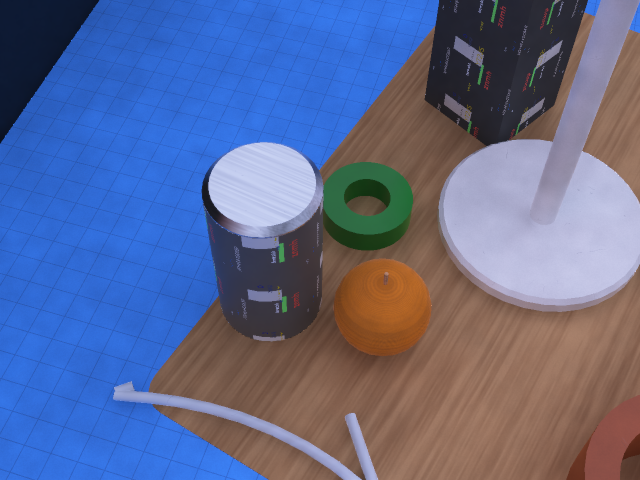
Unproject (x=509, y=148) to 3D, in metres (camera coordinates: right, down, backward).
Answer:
(0.137, -0.066, -0.623)

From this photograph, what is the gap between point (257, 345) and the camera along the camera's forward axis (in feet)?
1.792

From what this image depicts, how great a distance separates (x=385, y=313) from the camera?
50.2cm

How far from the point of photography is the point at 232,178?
467mm

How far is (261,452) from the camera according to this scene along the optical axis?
506 millimetres

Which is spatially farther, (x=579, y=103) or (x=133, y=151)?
(x=133, y=151)

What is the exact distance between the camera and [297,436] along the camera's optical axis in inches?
19.92

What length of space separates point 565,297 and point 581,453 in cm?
11.1

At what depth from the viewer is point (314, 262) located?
498mm

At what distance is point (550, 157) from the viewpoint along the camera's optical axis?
53.8 cm

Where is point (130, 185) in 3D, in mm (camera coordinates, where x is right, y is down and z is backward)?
(-136, -39, -621)

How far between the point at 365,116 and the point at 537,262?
179 mm

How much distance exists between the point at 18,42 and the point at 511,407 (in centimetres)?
43.2

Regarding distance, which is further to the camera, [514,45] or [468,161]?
[468,161]

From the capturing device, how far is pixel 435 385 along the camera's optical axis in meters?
0.531

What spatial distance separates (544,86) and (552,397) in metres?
0.231

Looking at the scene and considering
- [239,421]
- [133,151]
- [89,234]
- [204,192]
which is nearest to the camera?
[204,192]

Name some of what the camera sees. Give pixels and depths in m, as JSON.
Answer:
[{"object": "can", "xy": [266, 238], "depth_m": 0.451}]
